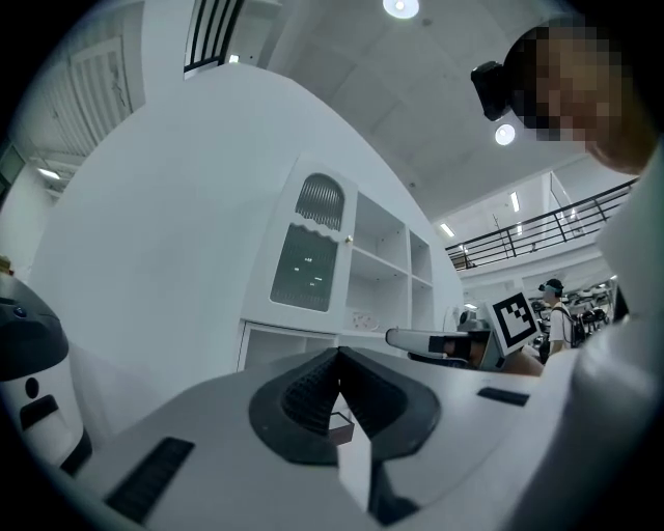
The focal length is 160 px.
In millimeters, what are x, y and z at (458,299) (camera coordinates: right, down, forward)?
(1662, 446, 1753)

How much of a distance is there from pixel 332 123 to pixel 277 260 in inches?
64.23

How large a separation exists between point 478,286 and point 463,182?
3205 mm

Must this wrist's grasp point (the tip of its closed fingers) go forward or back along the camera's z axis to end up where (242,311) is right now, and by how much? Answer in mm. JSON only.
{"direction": "forward", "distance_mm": 229}

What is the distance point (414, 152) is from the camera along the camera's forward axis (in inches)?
142.52

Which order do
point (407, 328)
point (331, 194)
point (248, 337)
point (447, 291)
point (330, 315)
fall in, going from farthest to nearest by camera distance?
point (447, 291)
point (407, 328)
point (331, 194)
point (330, 315)
point (248, 337)

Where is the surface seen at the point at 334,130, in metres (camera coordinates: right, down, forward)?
(0.007, -1.296, 1.214)

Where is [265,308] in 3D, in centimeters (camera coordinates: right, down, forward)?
(-17.4, 10.8, 37.1)

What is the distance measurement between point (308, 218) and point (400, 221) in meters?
0.596

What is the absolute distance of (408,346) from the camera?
168mm

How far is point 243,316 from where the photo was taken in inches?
13.31

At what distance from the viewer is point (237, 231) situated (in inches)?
23.91

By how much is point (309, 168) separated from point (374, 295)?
0.738 metres

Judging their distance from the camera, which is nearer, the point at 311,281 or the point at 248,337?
the point at 248,337

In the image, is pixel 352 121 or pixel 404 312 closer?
pixel 404 312

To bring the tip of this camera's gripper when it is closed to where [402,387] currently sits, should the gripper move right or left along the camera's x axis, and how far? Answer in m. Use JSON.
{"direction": "right", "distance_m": 0.021}

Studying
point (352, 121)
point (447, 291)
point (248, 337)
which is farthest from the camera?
point (352, 121)

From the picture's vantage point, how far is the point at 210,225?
1.795 ft

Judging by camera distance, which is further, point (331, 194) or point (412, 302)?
point (412, 302)

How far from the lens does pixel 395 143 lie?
354.7 cm

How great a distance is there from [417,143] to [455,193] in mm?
2044

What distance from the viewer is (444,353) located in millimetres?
151

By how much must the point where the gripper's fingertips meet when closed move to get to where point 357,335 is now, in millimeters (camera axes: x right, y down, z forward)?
(76, 195, 416)

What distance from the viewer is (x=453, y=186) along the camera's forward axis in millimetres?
3910

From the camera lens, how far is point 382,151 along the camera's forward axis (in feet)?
12.468

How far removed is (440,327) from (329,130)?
2.167 meters

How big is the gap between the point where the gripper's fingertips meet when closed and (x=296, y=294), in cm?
34.1
